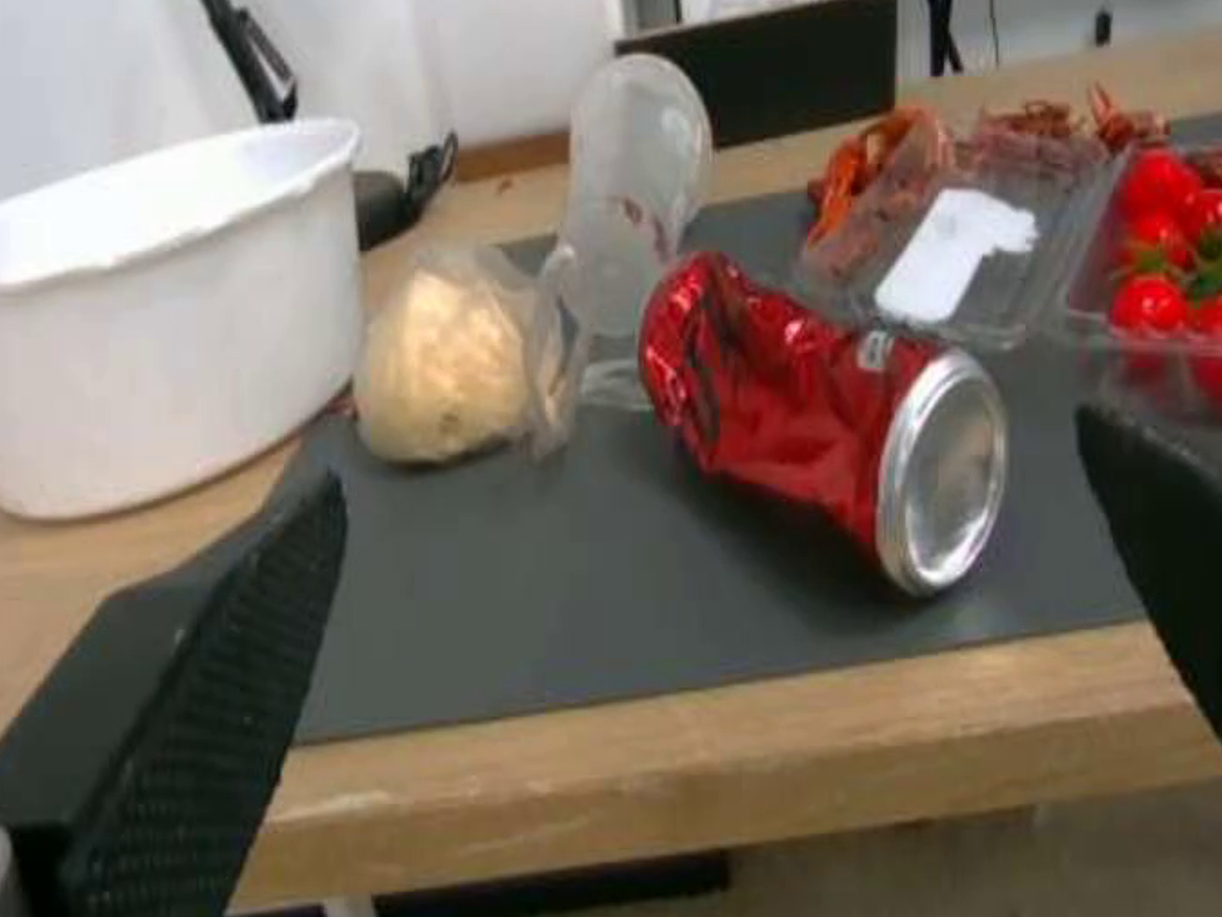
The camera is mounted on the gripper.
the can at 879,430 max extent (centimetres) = 13.8
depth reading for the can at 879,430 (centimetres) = 25.5
